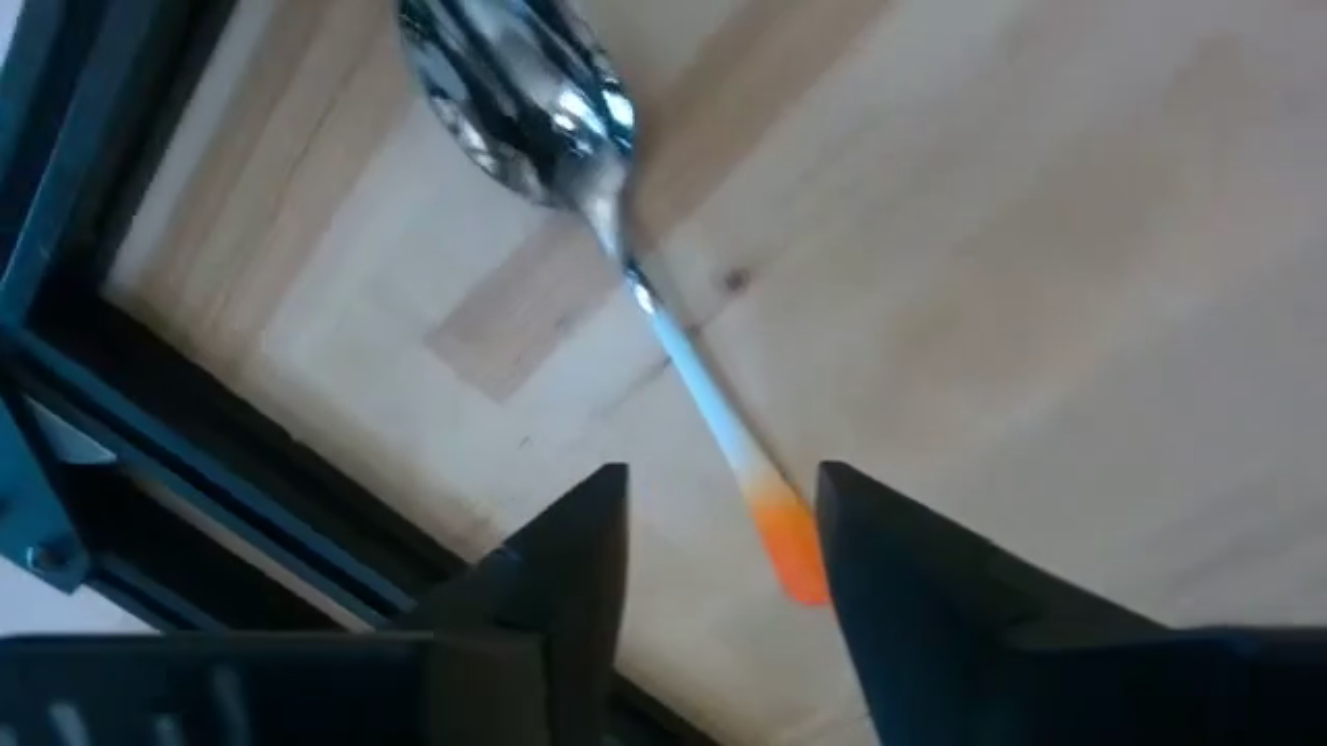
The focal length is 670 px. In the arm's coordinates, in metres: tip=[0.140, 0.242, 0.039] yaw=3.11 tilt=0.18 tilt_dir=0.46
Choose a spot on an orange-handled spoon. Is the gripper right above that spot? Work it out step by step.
Orange-handled spoon: at (708, 396)
Spot straight below the gripper: (746, 378)
Error right in the picture: about -0.009 m
Error up in the picture: about -0.004 m
Picture right, in the arm's axes = (cos(yaw), sin(yaw)) = (cos(3.11), sin(3.11)) = (-1.000, 0.032)
Picture up, in the arm's axes = (-sin(yaw), cos(yaw)) = (-0.032, -1.000)
Move = error right * picture right + error up * picture up = -0.009 * (-1.000, 0.032) + (-0.004) * (-0.032, -1.000) = (0.009, 0.004) m
Goal = tip + move = (0.140, 0.242) + (0.009, 0.004) = (0.149, 0.246) m
Distance to move = sqrt(0.009^2 + 0.004^2) = 0.010 m
Lined up (within 0.02 m)? 0.010 < 0.02, so yes
